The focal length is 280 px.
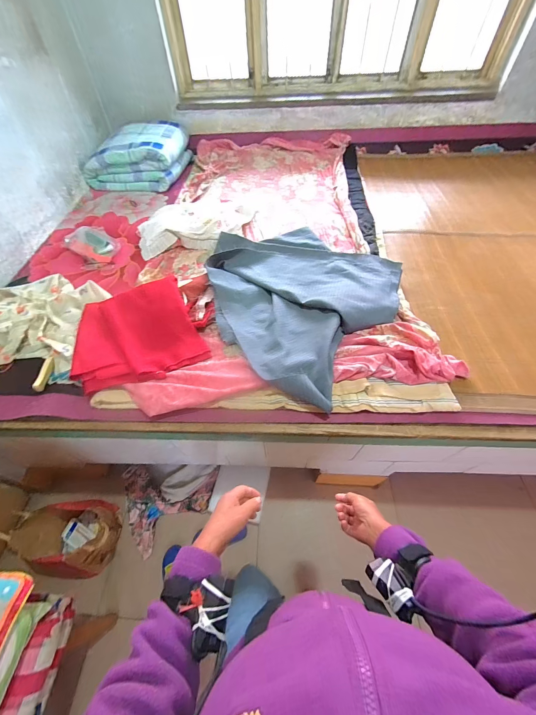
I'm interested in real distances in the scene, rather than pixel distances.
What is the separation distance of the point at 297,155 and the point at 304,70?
18.33 inches

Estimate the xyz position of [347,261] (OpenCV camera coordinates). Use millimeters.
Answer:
(311, -376, 1093)

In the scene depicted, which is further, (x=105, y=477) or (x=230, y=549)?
(x=105, y=477)

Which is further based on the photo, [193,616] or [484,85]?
[484,85]

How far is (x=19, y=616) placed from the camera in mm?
589

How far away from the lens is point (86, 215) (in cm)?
144.1

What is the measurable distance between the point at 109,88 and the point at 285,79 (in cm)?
105.7

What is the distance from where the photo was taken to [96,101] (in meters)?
1.70

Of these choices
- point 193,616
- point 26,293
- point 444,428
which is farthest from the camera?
point 26,293

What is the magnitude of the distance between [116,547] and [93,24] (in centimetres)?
257.2

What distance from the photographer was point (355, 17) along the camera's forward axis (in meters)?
1.53

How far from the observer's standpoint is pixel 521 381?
2.680 ft

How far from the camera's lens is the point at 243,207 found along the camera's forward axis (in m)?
1.36

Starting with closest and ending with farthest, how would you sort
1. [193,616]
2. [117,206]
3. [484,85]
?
[193,616], [117,206], [484,85]

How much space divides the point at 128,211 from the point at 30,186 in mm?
394

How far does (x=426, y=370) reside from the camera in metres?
0.75

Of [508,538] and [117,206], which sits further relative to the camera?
[117,206]

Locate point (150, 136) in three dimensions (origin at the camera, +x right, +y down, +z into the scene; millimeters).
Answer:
(-662, -1244, 1572)

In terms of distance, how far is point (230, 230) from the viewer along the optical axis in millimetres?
1220

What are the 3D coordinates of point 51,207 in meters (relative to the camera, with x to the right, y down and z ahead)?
(-1.044, -0.722, 1.344)

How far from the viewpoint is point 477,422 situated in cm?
73.6

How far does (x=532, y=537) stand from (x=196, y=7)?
10.006 ft

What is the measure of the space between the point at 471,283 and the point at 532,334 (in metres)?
0.28
